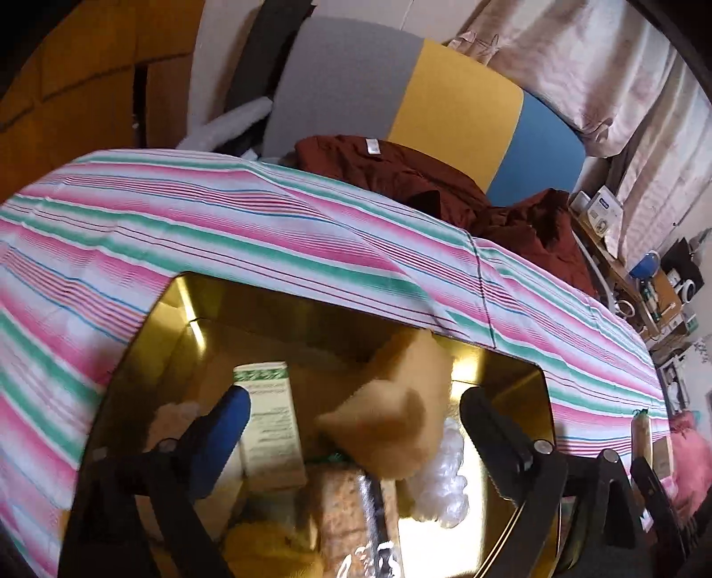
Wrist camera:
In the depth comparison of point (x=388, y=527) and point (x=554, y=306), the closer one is point (x=388, y=527).
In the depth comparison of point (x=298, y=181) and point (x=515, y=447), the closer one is point (x=515, y=447).
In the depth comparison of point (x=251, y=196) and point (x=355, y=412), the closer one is point (x=355, y=412).
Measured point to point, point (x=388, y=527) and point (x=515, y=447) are 3.9 in apart.
